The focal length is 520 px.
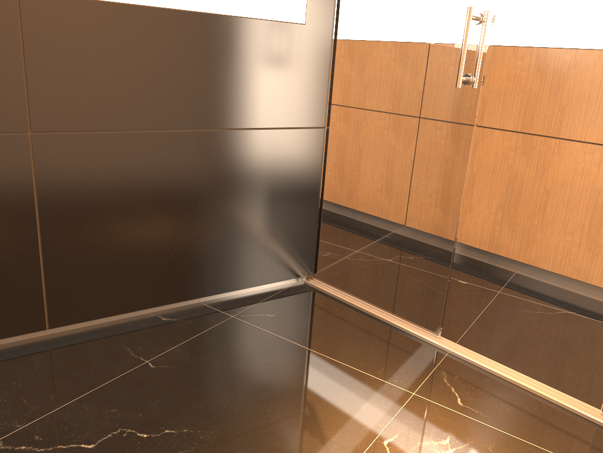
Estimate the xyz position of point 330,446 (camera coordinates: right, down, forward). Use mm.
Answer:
(101, 774, 1842)

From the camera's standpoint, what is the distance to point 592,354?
8.45 feet

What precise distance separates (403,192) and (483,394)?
991 millimetres

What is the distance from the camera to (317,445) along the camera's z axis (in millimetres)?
1843

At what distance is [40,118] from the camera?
2.08m

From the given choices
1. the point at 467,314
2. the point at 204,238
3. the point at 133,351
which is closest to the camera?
the point at 133,351

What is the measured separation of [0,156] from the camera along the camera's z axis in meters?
2.04

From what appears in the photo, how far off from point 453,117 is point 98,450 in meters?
1.92

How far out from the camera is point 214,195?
262 centimetres

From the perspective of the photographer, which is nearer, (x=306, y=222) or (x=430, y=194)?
(x=430, y=194)

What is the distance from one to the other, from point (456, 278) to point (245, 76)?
188 cm

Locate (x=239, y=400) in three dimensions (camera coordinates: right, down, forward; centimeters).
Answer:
(-24, 68, 205)

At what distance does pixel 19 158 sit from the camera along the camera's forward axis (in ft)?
6.83

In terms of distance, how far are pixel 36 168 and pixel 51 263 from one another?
0.42 metres

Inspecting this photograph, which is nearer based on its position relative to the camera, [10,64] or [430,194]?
[10,64]

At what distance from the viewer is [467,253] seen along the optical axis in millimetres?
3793

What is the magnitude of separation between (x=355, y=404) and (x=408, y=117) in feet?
4.35

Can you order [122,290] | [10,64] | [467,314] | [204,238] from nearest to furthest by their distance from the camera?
[10,64] < [122,290] < [204,238] < [467,314]

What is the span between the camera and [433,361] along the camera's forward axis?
7.92 ft

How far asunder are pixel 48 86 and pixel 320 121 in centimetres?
136

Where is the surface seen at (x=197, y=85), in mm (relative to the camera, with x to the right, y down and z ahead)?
(-478, -649, 2401)

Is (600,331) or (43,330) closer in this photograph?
(43,330)

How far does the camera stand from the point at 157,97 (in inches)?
91.2
